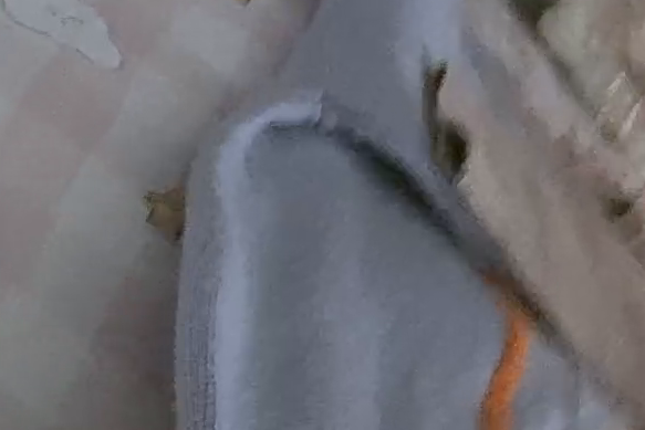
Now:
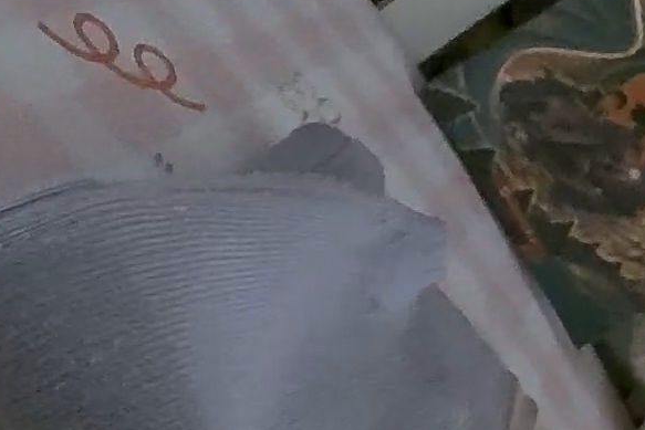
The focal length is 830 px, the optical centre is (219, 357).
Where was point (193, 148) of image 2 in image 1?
out of view
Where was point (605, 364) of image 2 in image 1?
out of view
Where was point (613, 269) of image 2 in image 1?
out of view
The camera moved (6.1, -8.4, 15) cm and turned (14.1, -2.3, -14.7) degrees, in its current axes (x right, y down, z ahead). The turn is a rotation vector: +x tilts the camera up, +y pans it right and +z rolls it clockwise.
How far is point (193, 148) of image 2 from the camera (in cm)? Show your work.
Match in image 1: out of view, so can't triangulate
Estimated depth: about 25.1 cm
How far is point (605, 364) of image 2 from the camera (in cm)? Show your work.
Match in image 1: out of view, so can't triangulate
Estimated depth: about 45.2 cm
